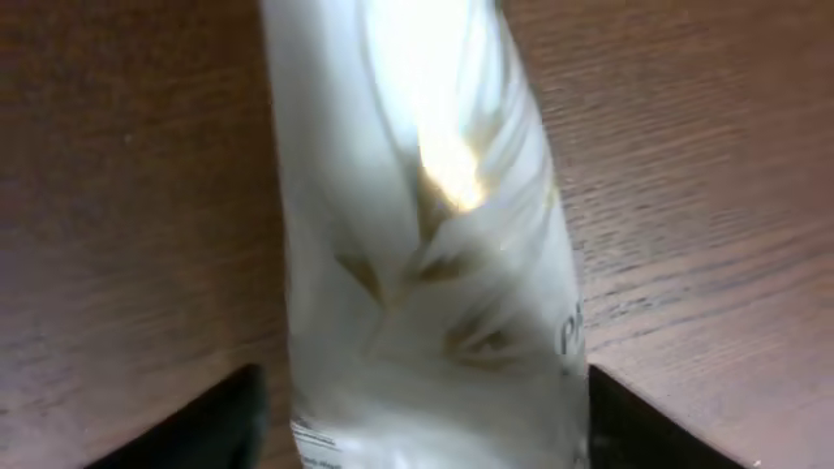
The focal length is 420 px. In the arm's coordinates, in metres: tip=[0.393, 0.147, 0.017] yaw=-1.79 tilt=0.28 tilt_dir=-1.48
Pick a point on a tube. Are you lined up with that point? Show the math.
Tube: pixel (430, 235)
Going straight down, the gripper lands at: (412, 388)
Error right in the image ≈ 0.003 m
Error up in the image ≈ 0.038 m
Image right, in the arm's axes = (cos(yaw), sin(yaw)) = (cos(-1.79), sin(-1.79)) = (-0.217, -0.976)
Image up, in the arm's axes = (-sin(yaw), cos(yaw)) = (0.976, -0.217)
Move = error right × image right + error up × image up = 0.003 × (-0.217, -0.976) + 0.038 × (0.976, -0.217) = (0.036, -0.011) m
Goal = tip + move = (0.393, 0.147) + (0.036, -0.011) = (0.429, 0.136) m
Distance to move = √(0.036² + (-0.011)²) = 0.038 m
Lined up (within 0.02 m)? 0.038 ≥ 0.02, so no
